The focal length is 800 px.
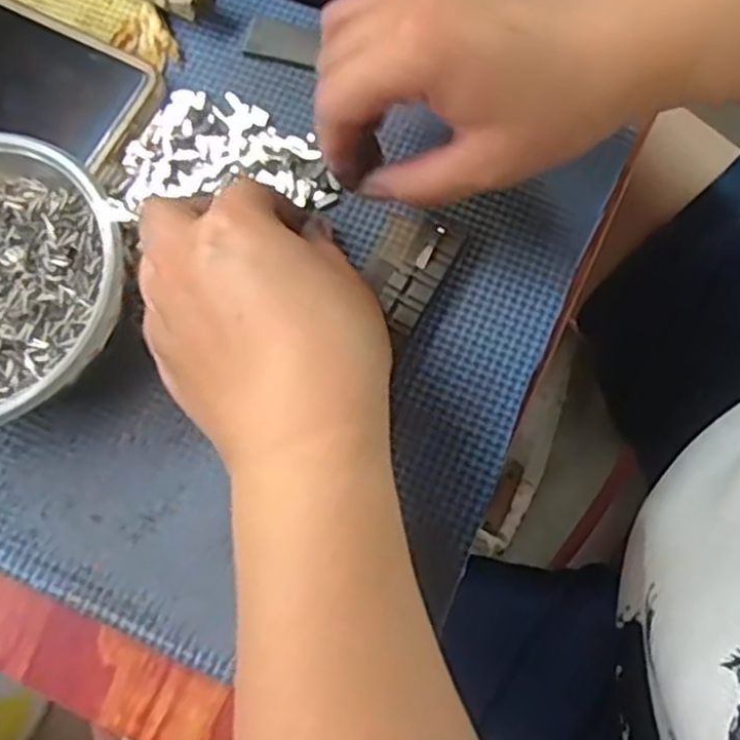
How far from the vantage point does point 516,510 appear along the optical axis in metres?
1.056

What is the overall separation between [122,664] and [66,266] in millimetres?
156

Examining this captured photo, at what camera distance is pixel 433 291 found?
32.1 cm

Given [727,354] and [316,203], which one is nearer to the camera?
[316,203]

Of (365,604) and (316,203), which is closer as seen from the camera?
(365,604)

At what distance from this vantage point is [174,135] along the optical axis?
36.2 centimetres

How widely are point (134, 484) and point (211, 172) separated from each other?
0.135 meters

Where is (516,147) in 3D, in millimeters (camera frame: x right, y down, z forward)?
(50, -76, 263)

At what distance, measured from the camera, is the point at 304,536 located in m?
0.232

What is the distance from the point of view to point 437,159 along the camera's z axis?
11.09 inches

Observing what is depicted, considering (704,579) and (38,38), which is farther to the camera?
(38,38)

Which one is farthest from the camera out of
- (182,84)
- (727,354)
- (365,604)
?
(727,354)

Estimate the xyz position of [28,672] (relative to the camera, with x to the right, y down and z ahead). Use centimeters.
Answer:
(-12.8, 11.6, 33.4)

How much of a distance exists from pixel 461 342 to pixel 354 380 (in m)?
0.083

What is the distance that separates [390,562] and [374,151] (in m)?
0.157

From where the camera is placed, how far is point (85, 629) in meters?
0.339

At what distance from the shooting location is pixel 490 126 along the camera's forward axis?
0.259 meters

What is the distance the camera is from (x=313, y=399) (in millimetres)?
245

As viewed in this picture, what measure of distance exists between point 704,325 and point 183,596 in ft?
1.106

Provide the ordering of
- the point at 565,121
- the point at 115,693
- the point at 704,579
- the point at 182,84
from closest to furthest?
the point at 565,121 < the point at 704,579 < the point at 115,693 < the point at 182,84

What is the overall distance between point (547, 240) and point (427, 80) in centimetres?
10.3

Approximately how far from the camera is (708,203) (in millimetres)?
451

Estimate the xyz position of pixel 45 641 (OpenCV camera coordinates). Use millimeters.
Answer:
(-124, 106, 339)
